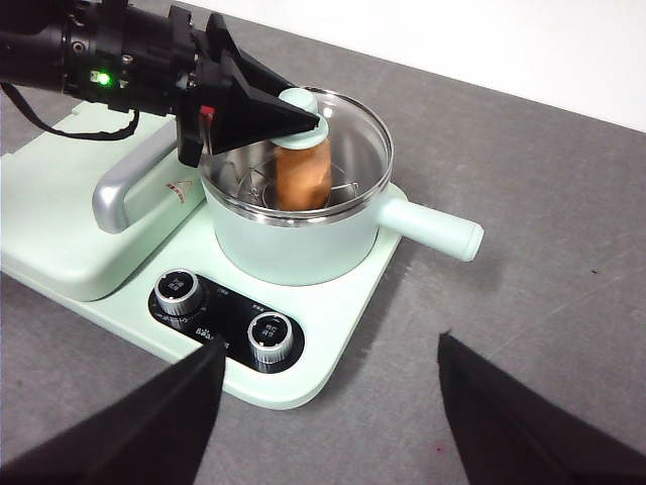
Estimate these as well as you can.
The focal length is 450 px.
Input: Report the depth value at the surface at (84, 90).
A. 27 cm B. 9 cm C. 16 cm D. 47 cm
Output: A
Input: Which of the surface at (334, 241) or the surface at (56, 173) is the shorter distance from the camera?
A. the surface at (334, 241) B. the surface at (56, 173)
Output: A
Input: What's the distance from my viewpoint to the surface at (311, 375)?
A. 21 cm B. 34 cm
Output: B
Input: What distance separates the surface at (196, 172) from the camera?
A. 42 cm B. 21 cm
Output: A
Input: Which has the larger depth value, the surface at (138, 23) or the surface at (500, 222)?
A. the surface at (138, 23) B. the surface at (500, 222)
Output: B
